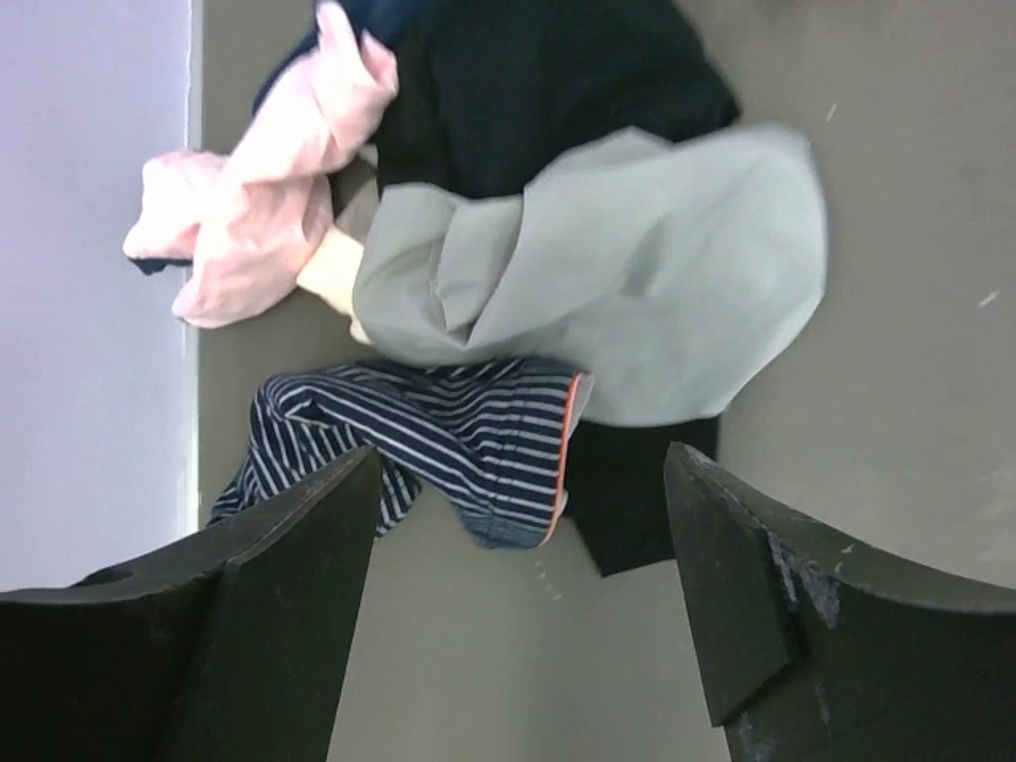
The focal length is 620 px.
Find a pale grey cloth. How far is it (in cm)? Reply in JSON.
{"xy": [658, 265], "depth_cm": 26.1}
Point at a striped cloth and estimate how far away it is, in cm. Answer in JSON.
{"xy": [473, 429], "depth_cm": 25.0}
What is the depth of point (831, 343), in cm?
27.6
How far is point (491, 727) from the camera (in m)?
0.307
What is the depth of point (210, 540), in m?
0.090
